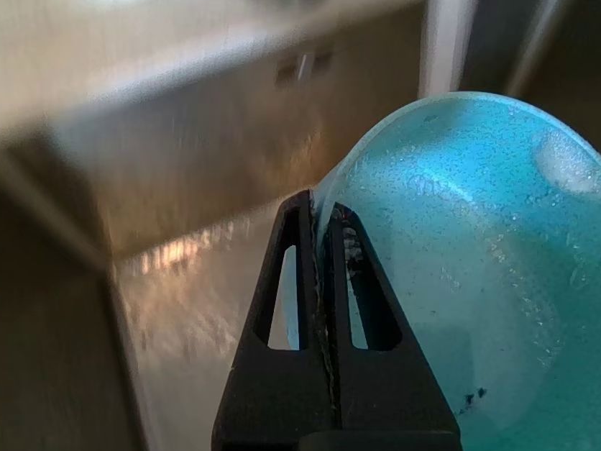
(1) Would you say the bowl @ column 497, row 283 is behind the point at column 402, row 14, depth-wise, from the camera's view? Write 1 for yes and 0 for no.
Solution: 0
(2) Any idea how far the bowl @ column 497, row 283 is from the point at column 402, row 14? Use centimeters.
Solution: They're about 29.0 cm apart.
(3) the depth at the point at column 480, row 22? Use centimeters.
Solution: Looks like 43.5 cm.
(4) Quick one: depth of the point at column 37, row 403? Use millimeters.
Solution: 253 mm.
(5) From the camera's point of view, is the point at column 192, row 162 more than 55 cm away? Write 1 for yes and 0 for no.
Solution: 0
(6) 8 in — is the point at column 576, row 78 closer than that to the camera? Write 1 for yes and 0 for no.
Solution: 0
